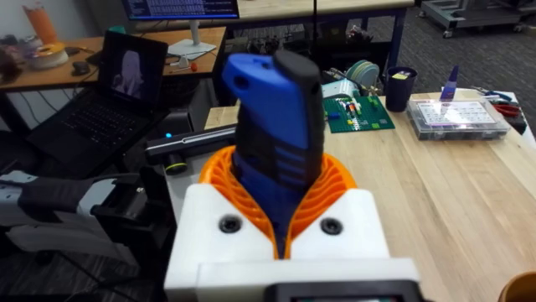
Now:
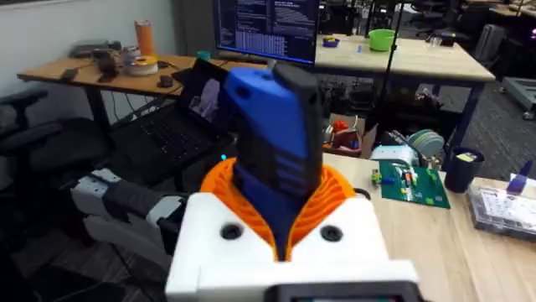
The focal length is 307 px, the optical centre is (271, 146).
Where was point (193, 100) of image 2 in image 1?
[114, 80]
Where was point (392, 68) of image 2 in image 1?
[318, 8]
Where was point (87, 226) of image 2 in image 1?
[13, 239]
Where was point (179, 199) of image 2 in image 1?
[113, 181]
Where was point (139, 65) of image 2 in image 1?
[44, 56]
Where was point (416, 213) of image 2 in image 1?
[365, 139]
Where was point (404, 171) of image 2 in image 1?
[347, 103]
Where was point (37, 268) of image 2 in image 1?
out of view
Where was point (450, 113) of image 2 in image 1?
[380, 44]
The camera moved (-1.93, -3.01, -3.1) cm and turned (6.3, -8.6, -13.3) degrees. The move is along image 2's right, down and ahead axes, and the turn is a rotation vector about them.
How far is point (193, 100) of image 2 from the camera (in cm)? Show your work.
In image 1: (114, 80)
Lens distortion: small
Without the rotation = (114, 80) rotated by (-6.3, 8.6, 13.3) degrees = (184, 91)
Disparity in x = 184 - 193 = -9 px, too small to triangulate
Depth ≈ 103.9 cm
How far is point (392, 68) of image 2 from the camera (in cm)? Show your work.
In image 1: (318, 8)
Lens distortion: small
Without the rotation = (318, 8) rotated by (-6.3, 8.6, 13.3) degrees = (391, 61)
Disparity in y = 61 - 68 = -7 px, too small to triangulate
Depth ≈ 198.1 cm
